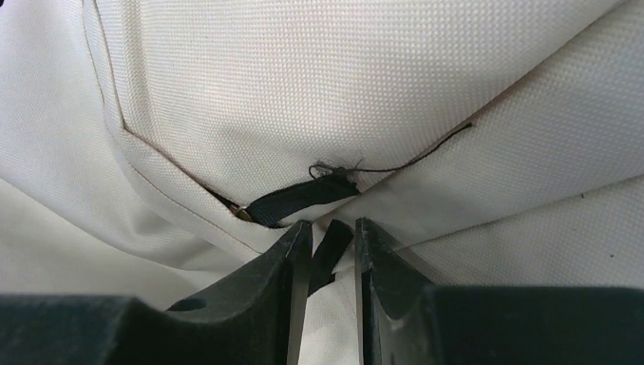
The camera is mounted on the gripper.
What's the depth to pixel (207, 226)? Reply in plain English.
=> The distance between the lens and pixel (207, 226) is 15.4 cm.
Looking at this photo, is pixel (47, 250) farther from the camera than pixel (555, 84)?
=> Yes
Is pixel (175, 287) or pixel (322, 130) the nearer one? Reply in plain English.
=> Pixel (175, 287) and pixel (322, 130) differ in depth, and the closer of them is pixel (322, 130).
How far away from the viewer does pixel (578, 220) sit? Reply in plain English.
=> Pixel (578, 220) lies at roughly 9.6 cm from the camera.
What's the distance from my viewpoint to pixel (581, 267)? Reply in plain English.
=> The camera's distance to pixel (581, 267) comes out to 9.7 cm.
